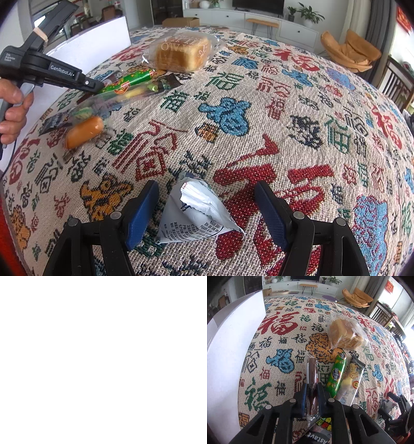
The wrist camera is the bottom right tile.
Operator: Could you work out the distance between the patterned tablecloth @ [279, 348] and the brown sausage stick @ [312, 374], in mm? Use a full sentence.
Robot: Measured in 3D, the distance from the patterned tablecloth @ [279, 348] to the brown sausage stick @ [312, 374] is 90 mm.
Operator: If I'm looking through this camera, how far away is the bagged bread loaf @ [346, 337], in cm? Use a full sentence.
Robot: The range from the camera to the bagged bread loaf @ [346, 337] is 14.1 cm.
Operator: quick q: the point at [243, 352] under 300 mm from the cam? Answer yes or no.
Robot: yes
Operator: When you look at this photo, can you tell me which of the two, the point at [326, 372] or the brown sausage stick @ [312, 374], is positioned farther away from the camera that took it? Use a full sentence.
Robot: Of the two, the point at [326, 372] and the brown sausage stick @ [312, 374], the farther is the point at [326, 372].
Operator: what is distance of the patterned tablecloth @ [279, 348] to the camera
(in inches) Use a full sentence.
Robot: The depth of the patterned tablecloth @ [279, 348] is 6.1 in.
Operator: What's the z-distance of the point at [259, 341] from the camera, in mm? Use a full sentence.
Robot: Along the camera's viewing axis, the point at [259, 341] is 153 mm out.
